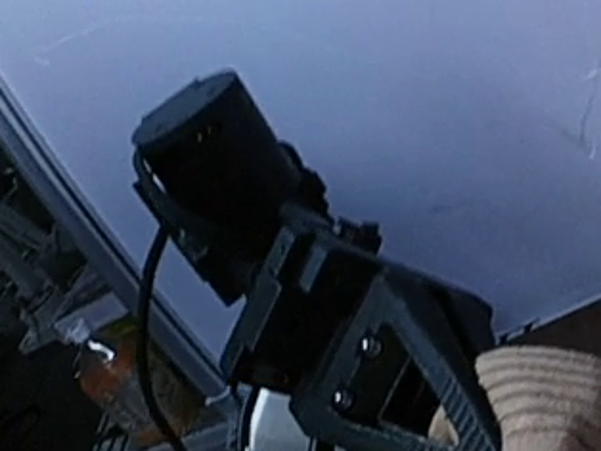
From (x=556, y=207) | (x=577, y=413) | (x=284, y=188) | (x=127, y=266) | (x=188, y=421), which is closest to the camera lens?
(x=577, y=413)

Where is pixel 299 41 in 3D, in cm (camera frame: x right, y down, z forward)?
(-0.4, -16.9, 58.4)

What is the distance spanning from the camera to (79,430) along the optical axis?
274.0cm

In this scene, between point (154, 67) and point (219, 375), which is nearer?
point (154, 67)

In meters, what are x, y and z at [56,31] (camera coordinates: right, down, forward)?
(-0.246, -0.186, 0.594)

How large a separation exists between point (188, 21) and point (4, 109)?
21.2 cm

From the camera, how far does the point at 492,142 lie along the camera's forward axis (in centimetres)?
61.8

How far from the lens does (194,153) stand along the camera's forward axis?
0.894 feet

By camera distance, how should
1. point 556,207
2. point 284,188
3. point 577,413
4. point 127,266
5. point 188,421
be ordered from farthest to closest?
1. point 188,421
2. point 127,266
3. point 556,207
4. point 284,188
5. point 577,413

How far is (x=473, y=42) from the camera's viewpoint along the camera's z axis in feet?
1.866

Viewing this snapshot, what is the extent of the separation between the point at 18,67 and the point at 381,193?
0.399m

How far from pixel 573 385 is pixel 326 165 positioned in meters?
0.489

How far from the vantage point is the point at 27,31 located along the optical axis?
59.4cm

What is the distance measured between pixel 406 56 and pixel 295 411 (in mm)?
430

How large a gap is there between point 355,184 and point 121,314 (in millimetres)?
408

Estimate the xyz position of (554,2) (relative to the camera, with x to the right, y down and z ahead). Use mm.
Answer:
(228, -207, 540)

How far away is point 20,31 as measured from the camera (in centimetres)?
59.5

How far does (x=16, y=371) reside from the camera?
371.9 cm

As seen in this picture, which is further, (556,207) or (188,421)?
(188,421)

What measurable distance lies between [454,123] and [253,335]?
44.2 centimetres

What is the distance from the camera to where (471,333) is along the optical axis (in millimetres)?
215

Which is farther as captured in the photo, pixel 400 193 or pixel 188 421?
pixel 188 421

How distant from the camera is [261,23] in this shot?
57.7 centimetres
